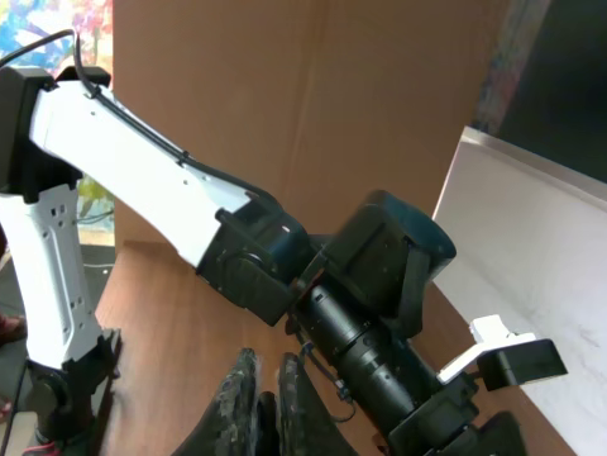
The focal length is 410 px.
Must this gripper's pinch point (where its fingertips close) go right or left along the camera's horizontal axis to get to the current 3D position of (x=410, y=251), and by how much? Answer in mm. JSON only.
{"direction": "right", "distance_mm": 72}

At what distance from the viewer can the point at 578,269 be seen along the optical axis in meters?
0.720

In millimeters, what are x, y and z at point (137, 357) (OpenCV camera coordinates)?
(-281, 218, 672)

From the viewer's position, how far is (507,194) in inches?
34.95

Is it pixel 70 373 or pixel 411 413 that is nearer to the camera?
pixel 411 413

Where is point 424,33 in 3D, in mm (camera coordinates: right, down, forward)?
(256, -415, 892)

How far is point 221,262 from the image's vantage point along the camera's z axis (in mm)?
291

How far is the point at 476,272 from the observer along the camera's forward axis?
3.154ft

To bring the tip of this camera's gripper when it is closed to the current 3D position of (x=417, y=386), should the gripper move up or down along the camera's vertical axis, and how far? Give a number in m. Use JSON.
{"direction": "down", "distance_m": 0.067}

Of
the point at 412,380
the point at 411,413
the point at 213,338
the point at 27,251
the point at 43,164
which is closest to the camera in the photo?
the point at 411,413

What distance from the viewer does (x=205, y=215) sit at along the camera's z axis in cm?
28.9

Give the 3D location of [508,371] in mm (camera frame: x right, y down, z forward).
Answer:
(133, 93, 276)

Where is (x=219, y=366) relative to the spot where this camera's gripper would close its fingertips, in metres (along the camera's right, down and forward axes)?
(-0.137, 0.202, 0.599)

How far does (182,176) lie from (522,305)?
764mm

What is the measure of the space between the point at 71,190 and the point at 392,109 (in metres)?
0.753

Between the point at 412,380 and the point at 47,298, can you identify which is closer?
the point at 412,380

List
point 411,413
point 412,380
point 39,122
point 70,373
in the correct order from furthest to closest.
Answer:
point 70,373
point 39,122
point 412,380
point 411,413

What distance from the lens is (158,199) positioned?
11.78 inches

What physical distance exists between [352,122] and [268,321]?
0.743 m

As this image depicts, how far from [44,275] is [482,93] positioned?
3.338ft

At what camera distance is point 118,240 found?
0.991 m

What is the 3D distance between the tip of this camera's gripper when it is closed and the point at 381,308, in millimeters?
191

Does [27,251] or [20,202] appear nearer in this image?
[20,202]

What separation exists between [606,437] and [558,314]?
191 millimetres

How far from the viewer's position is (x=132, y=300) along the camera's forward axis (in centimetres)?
79.9

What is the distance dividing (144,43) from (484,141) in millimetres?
797

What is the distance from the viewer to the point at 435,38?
0.901 m
